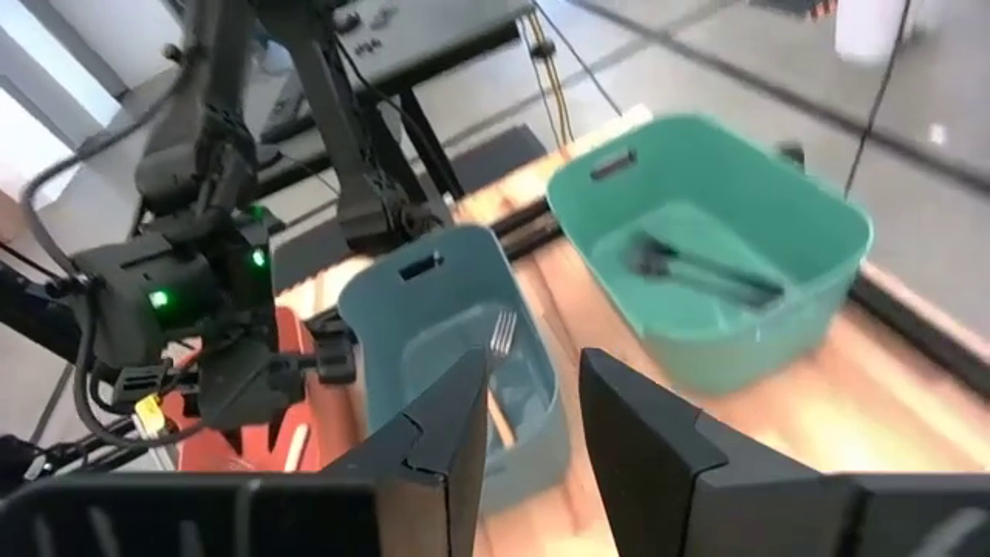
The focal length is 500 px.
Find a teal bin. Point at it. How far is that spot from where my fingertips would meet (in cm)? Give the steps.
Where the fingertips would meet: pixel (539, 366), depth: about 10.9 cm
Teal bin: pixel (682, 184), depth: about 57.9 cm
Ahead = object depth - fingertip depth = 57.9 - 10.9 = 47.0 cm
Right of the fingertips: about 21.3 cm
Down from the fingertips: about -13.0 cm
Straight-line distance = sqrt(ahead^2 + right^2 + down^2) = sqrt(47.0^2 + 21.3^2 + (-13.0)^2) = 53.2 cm
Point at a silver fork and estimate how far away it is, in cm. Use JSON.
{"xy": [500, 347], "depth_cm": 55.7}
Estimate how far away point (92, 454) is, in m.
0.685
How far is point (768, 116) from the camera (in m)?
1.905
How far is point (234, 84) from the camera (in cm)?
38.9
